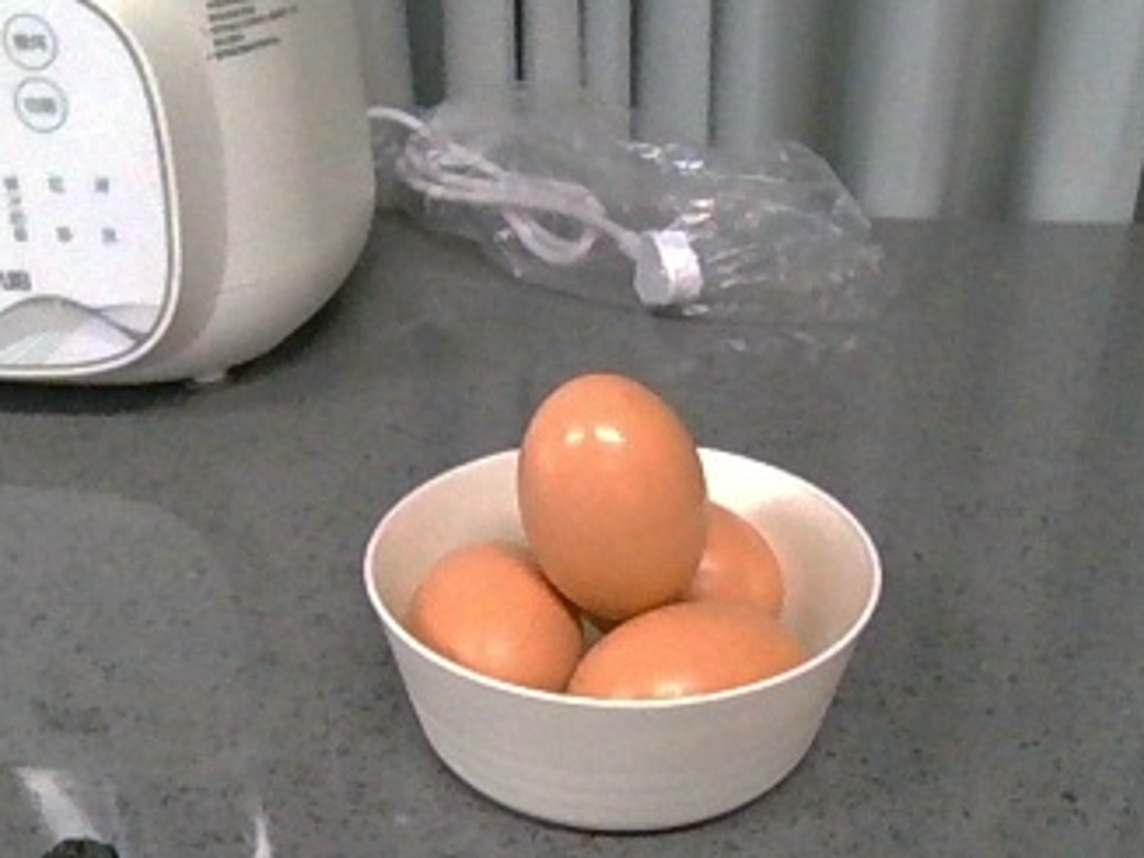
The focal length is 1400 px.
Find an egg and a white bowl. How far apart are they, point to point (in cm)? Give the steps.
Egg: pixel (606, 460), depth ≈ 30.2 cm
White bowl: pixel (575, 761), depth ≈ 29.0 cm
Gap in the image plane ≈ 6.4 cm
Depth gap = 30.2 - 29.0 = 1.2 cm
Distance = √(gap in the image plane² + depth gap²) = √(6.4² + 1.2²) = 6.5 cm
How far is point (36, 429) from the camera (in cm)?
49.5
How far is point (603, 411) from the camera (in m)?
0.306
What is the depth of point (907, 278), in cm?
63.5
